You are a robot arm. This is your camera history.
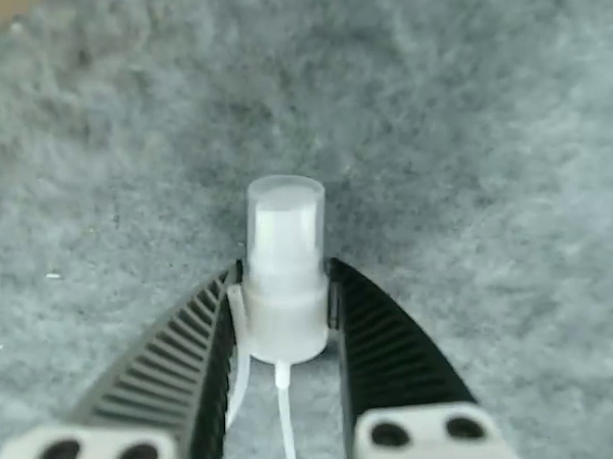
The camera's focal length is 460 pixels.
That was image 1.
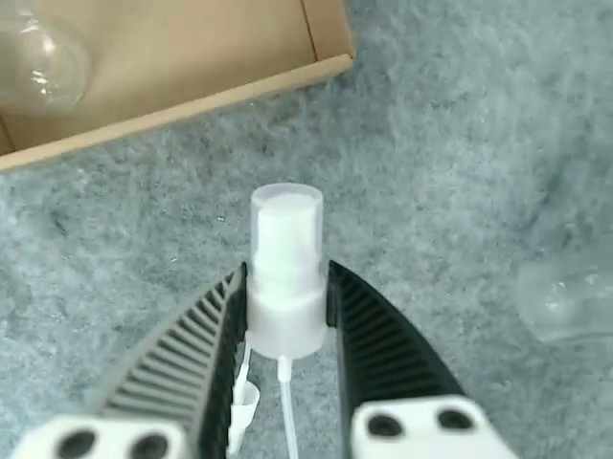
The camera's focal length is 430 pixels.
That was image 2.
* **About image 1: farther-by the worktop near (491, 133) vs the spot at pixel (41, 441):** 3.8cm.
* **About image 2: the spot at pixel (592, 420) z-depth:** 30.0cm.
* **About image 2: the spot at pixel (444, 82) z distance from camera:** 22.0cm.
